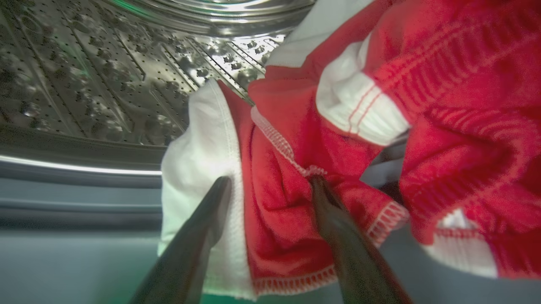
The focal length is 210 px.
depth to the point at 85,239 - 0.10 m
the point at 96,164 camera depth - 0.12 m
the point at 70,242 ↔ the point at 136,169 distance - 0.05 m
depth reading for the point at 136,169 - 0.13 m
nearer the camera, the point at 66,254 or the point at 129,162 - the point at 66,254
d_depth(the point at 115,162, the point at 70,242) - 0.03 m
